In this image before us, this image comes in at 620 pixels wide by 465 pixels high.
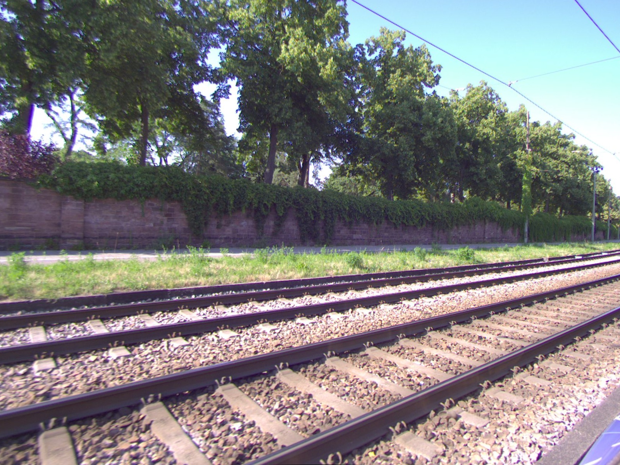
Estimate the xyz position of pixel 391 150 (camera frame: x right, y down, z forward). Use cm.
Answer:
(554, -539, 2595)

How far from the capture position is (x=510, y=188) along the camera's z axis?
44572mm

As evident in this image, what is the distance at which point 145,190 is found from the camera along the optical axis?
13.9m

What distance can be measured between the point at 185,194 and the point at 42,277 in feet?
26.7

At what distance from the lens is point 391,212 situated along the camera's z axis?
23010mm

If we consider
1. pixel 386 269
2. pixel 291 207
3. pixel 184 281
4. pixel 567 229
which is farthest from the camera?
pixel 567 229

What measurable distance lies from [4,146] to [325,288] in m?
11.0

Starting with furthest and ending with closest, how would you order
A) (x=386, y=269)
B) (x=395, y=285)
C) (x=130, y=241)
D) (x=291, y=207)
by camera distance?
(x=291, y=207) > (x=130, y=241) > (x=386, y=269) > (x=395, y=285)

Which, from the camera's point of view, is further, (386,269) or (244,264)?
(386,269)

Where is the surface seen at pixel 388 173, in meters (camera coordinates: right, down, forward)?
(5.50, -3.99, 26.67)

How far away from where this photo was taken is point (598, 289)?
10218mm

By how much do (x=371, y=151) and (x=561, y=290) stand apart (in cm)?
2007

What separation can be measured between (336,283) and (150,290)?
14.0 ft

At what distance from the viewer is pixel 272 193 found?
17396 millimetres

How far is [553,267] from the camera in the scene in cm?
1555

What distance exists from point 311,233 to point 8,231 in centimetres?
1181

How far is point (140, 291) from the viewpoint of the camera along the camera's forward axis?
22.0 ft

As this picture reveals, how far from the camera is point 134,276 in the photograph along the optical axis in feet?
24.1

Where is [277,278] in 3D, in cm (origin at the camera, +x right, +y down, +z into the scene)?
(-74, 100, 872)

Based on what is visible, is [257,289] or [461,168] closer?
[257,289]

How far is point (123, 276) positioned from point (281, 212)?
35.9ft

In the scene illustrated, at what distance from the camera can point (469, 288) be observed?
9.19m
